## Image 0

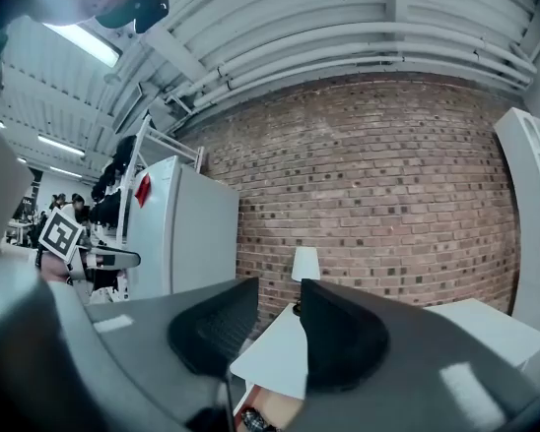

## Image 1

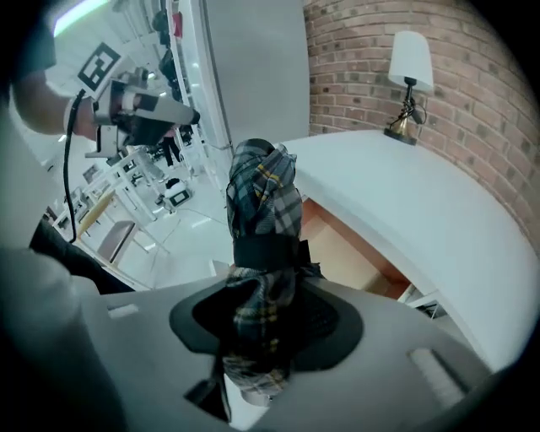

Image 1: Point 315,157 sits 7.3in from the camera.
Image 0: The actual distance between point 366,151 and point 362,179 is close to 7.5in.
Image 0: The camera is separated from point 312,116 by 37.9in.
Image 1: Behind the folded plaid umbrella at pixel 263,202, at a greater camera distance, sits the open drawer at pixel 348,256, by 7.0in.
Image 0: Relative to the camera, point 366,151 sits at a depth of 30.8in.
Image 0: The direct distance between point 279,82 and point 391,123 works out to 40.6in.
